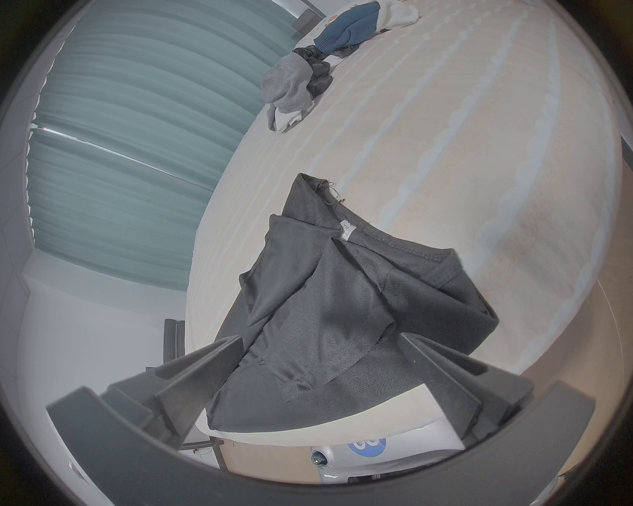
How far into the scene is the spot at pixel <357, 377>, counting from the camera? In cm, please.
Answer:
The camera sees the spot at pixel <357, 377> at a depth of 11.0 cm.
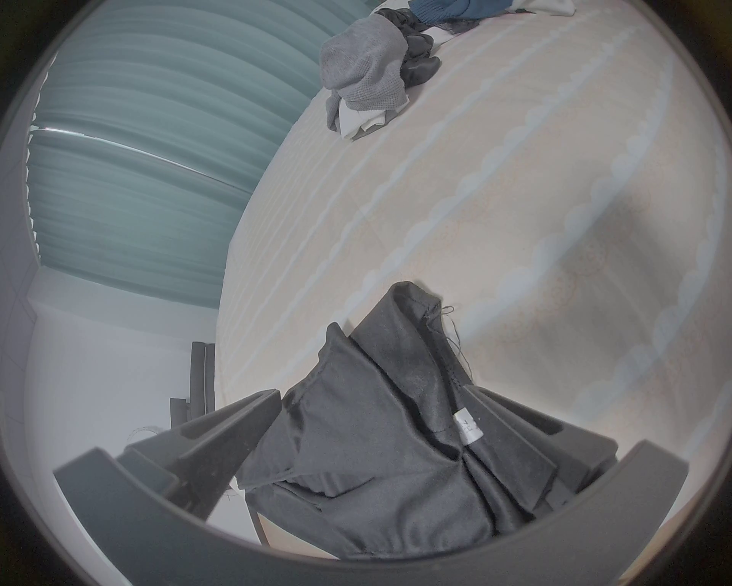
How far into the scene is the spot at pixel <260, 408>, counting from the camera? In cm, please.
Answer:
The camera sees the spot at pixel <260, 408> at a depth of 7.0 cm.
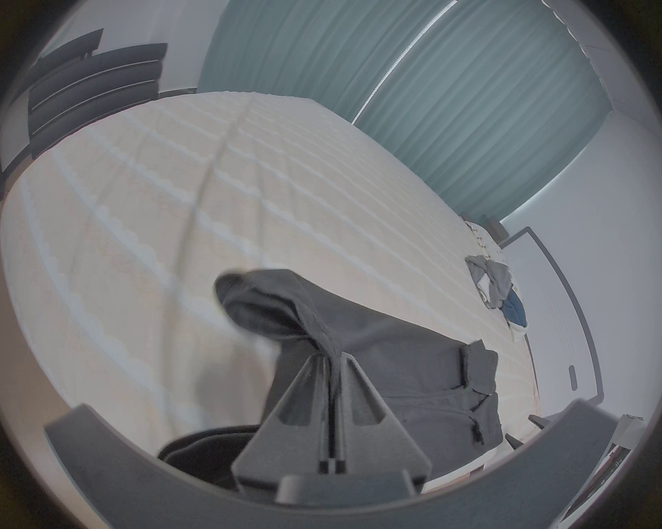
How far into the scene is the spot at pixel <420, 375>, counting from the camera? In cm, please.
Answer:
The camera sees the spot at pixel <420, 375> at a depth of 18.7 cm.
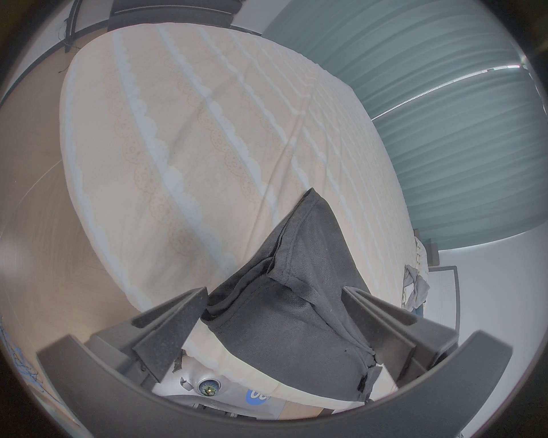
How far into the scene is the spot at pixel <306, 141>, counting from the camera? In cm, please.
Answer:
The camera sees the spot at pixel <306, 141> at a depth of 22.0 cm.
